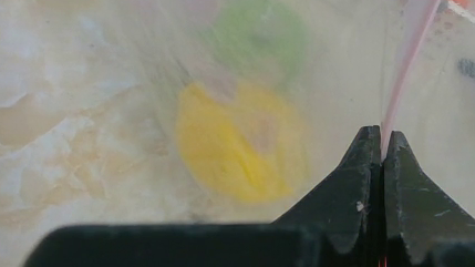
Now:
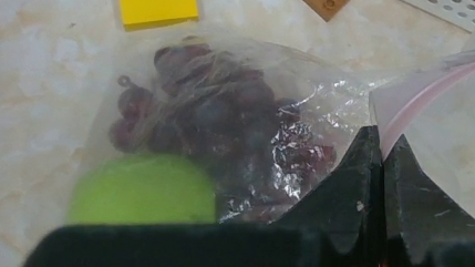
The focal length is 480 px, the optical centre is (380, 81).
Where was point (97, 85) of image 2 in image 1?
[1, 45]
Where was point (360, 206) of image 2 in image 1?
on the gripper
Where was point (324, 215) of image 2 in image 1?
on the gripper
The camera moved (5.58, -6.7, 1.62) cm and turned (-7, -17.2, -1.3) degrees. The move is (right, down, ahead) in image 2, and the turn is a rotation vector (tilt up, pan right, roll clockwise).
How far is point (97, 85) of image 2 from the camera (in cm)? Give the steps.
Same point in image 1: (1, 45)
Lens distortion: too large to triangulate
Depth by eye ~ 31.9 cm
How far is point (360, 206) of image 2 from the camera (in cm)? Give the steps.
Same point in image 1: it moves with the camera, so can't triangulate
Depth by eye ~ 8.7 cm
